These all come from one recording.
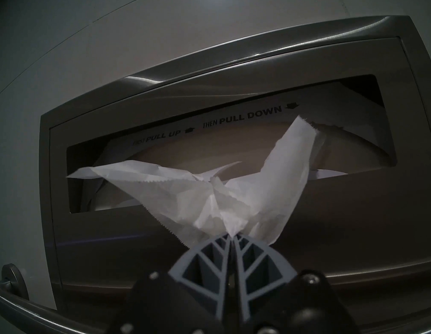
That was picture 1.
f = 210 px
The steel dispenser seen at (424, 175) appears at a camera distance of 124 mm.
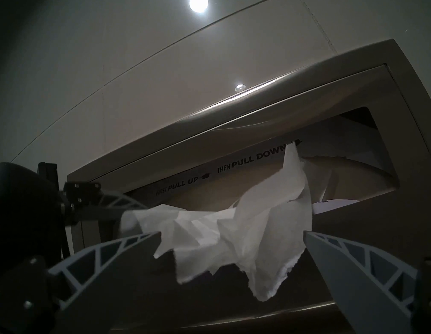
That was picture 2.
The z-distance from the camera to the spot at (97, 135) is 298 mm.
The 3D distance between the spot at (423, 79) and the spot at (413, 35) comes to 58 mm.
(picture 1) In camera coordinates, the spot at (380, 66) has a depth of 144 mm.
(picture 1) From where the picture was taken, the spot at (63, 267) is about 217 mm away.
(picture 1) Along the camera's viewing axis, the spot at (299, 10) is 179 mm out.
